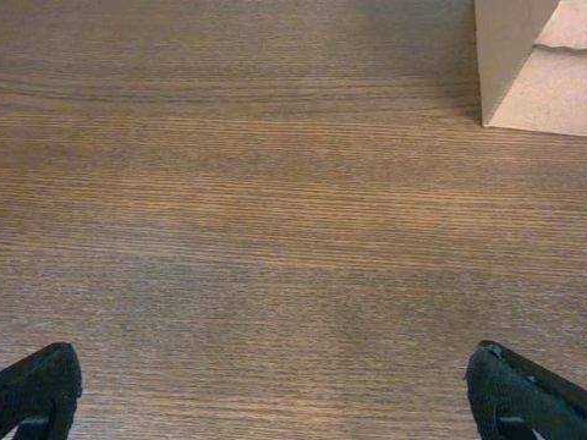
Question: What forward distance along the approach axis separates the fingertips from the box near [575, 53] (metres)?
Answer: 0.127 metres

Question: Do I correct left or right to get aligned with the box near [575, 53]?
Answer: right

